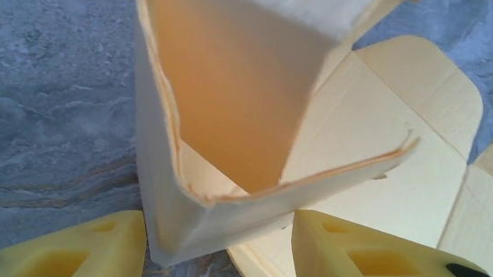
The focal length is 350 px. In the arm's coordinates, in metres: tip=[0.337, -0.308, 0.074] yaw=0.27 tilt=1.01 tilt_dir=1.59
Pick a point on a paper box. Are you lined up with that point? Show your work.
Paper box: pixel (263, 120)
Where the gripper would land if lowered vertically: (168, 251)
Error right in the image ≈ -0.006 m (measured in the arm's xy plane; from this camera angle, the point appears right of the landing spot)
Error up in the image ≈ 0.013 m
Image right, in the arm's axes = (cos(yaw), sin(yaw)) = (cos(0.27), sin(0.27)) = (0.964, 0.267)
Image up, in the arm's axes = (-sin(yaw), cos(yaw)) = (-0.267, 0.964)
Move = error right × image right + error up × image up = -0.006 × (0.964, 0.267) + 0.013 × (-0.267, 0.964) = (-0.009, 0.011) m
Goal = tip + move = (0.337, -0.308) + (-0.009, 0.011) = (0.328, -0.297) m
Distance to move = √((-0.009)² + 0.011²) = 0.014 m
Lined up (within 0.02 m)? 0.014 < 0.02, so yes
